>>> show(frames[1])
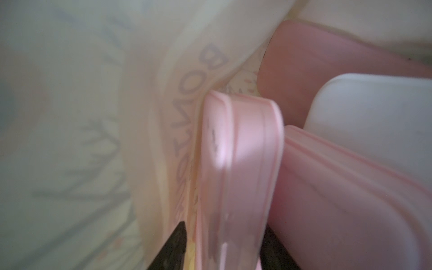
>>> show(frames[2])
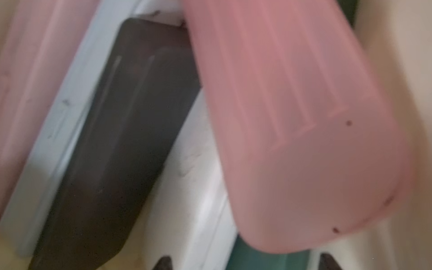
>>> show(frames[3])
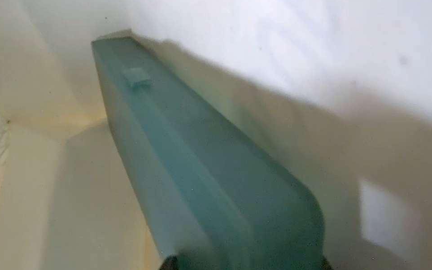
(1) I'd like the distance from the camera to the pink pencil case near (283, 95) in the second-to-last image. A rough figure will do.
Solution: 13 centimetres
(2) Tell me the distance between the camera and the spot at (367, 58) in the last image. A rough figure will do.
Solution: 5 centimetres
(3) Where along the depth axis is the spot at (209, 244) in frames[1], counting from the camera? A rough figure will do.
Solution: 7 centimetres
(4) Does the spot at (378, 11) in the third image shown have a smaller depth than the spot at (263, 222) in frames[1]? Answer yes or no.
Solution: yes
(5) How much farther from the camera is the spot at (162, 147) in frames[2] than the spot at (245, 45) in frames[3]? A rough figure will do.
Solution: 12 centimetres
